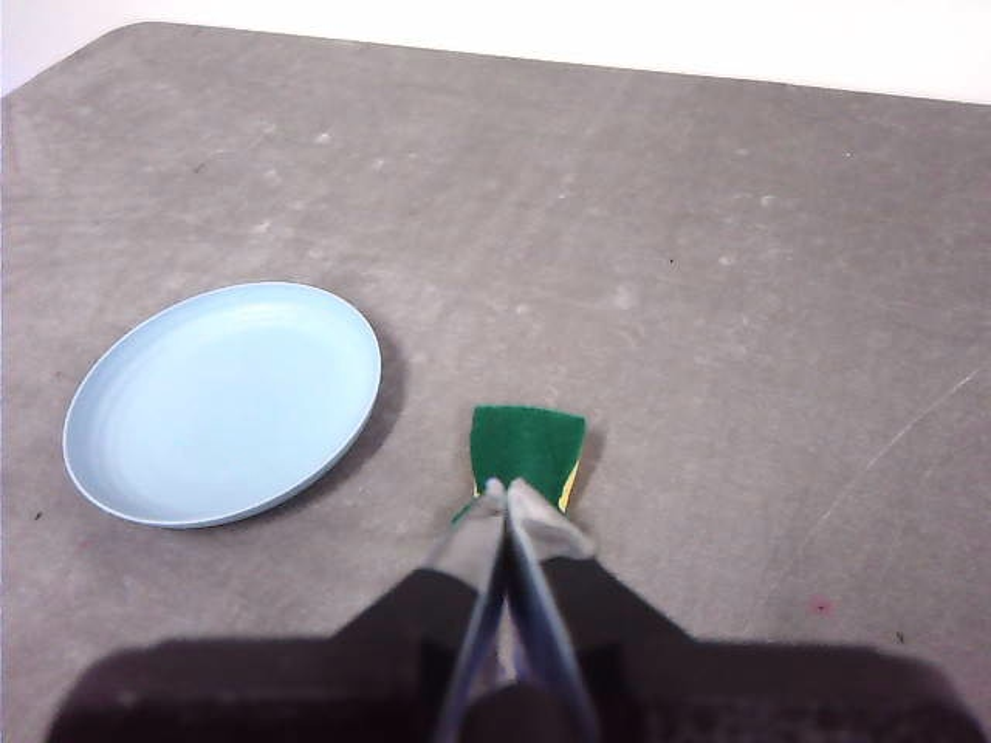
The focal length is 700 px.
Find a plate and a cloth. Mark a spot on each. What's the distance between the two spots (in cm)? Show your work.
Plate: pixel (225, 400), depth: about 47.1 cm
Cloth: pixel (527, 446), depth: about 39.3 cm
Difference across the image: about 20.2 cm
Depth difference = 47.1 - 39.3 = 7.8 cm
Total distance = sqrt(difference across the image^2 + depth difference^2) = sqrt(20.2^2 + 7.8^2) = 21.7 cm
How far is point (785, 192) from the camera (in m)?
0.580
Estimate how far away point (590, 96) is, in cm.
71.2
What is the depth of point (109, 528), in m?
0.421
